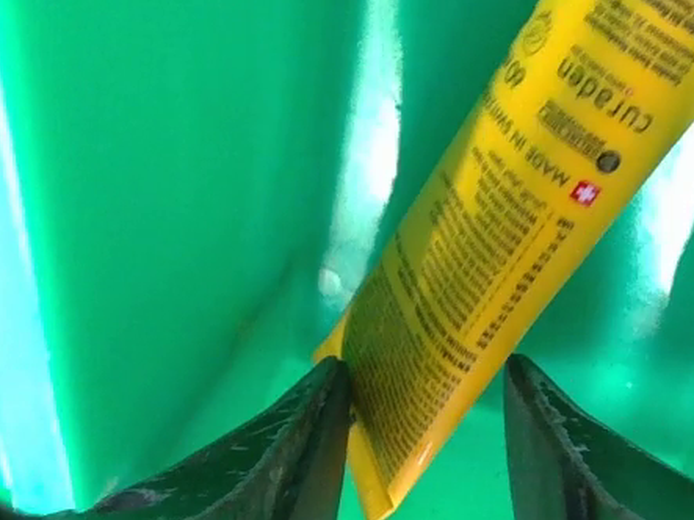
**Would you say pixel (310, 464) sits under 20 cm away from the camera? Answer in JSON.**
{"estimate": true}

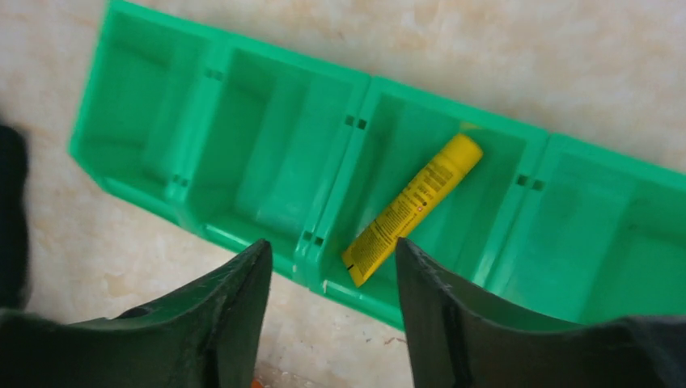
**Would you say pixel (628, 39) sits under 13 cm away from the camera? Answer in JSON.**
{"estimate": false}

